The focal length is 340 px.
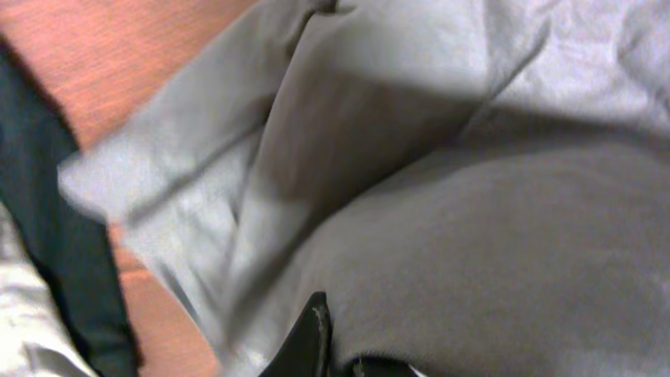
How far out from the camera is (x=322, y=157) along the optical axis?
0.207 m

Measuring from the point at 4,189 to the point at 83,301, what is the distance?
0.086 metres

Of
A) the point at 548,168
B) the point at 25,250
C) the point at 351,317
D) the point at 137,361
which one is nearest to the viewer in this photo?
the point at 351,317

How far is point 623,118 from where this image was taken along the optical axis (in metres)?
0.193

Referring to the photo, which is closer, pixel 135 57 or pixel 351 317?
pixel 351 317

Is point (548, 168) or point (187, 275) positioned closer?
point (548, 168)

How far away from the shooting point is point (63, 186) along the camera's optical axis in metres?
0.219

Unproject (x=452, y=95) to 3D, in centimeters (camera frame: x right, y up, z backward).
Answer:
(6.8, 5.5, -20.1)

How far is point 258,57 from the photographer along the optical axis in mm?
215

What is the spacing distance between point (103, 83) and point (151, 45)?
0.041 meters

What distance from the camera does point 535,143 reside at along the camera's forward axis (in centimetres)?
19.9

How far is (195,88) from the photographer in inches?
8.58

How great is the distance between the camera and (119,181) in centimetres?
22.0

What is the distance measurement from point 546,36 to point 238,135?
19.3cm

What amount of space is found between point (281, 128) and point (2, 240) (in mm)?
179

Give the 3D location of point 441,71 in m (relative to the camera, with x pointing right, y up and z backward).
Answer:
(0.061, 0.069, -0.200)

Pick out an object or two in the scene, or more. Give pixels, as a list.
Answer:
- grey cloth (470, 242)

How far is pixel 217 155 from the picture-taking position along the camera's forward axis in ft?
0.720
